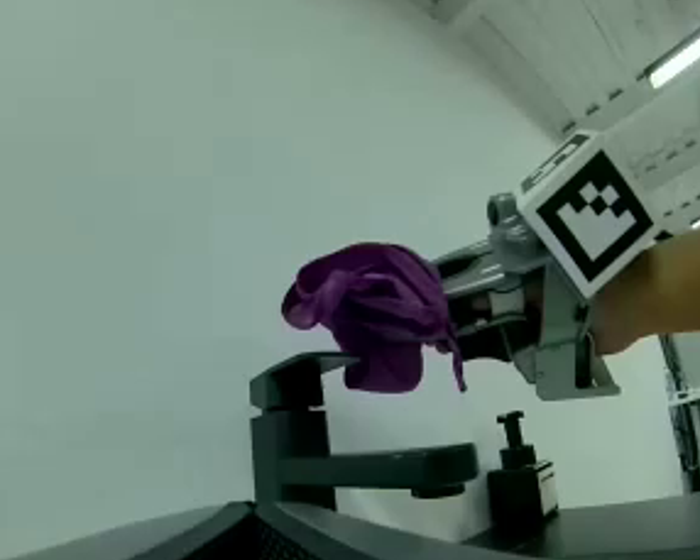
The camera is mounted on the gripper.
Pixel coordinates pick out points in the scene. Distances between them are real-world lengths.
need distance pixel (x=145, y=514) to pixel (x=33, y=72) approx. 448 millimetres
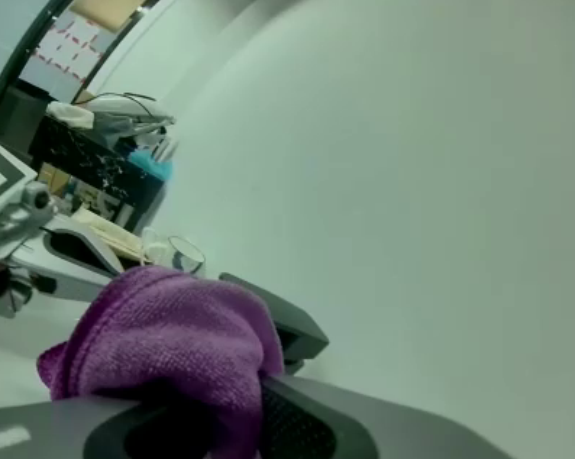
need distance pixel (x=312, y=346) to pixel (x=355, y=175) approx. 210 millimetres
